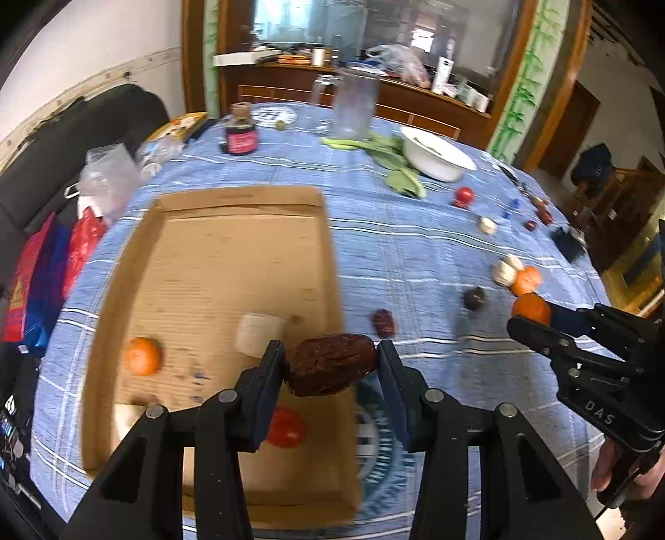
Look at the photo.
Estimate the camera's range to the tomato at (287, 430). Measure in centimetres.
14.2cm
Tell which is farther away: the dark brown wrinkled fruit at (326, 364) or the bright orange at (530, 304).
The bright orange
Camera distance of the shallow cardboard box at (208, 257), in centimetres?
24.3cm
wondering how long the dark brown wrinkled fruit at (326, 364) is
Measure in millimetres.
39mm
